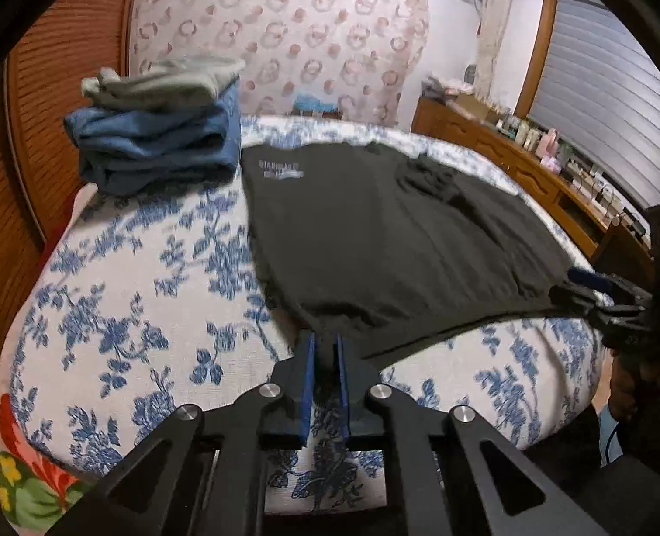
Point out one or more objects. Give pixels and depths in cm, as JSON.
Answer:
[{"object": "black pants", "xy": [376, 242], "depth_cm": 18.4}]

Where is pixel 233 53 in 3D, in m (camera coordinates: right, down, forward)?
(-0.659, -1.500, 1.347)

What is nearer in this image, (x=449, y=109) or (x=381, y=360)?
(x=381, y=360)

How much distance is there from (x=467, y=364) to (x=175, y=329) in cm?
16.2

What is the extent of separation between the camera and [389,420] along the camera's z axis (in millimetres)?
64

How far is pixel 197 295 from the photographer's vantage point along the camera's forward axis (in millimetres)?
139

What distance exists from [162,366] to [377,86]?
2.242 m

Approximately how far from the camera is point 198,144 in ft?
0.632

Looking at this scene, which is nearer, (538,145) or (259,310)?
(259,310)

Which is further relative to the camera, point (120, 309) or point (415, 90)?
point (415, 90)

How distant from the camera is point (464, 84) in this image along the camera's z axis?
159.6 centimetres

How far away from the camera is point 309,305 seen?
0.460 ft

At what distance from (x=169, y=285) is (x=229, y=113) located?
0.161m

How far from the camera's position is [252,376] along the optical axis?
11.4cm

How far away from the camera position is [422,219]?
0.222 m

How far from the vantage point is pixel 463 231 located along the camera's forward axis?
0.740 ft

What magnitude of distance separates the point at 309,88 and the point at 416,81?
2.916 ft

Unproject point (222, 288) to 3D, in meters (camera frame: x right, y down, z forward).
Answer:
(-0.061, 0.011, 0.145)
